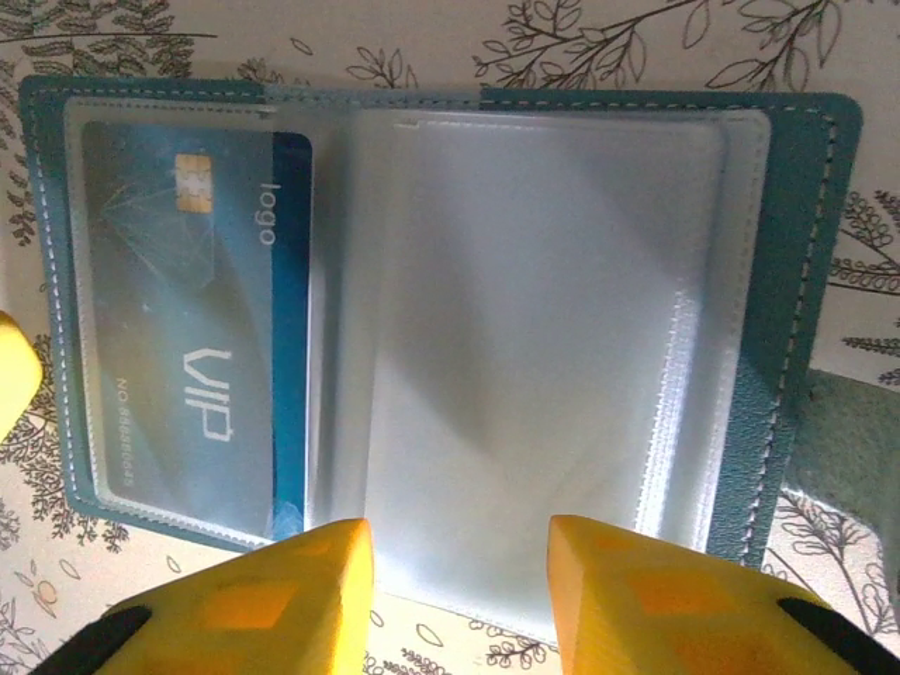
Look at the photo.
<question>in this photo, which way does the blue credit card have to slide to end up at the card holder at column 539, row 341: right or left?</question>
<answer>right</answer>
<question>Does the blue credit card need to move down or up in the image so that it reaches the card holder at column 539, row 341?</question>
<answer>down</answer>
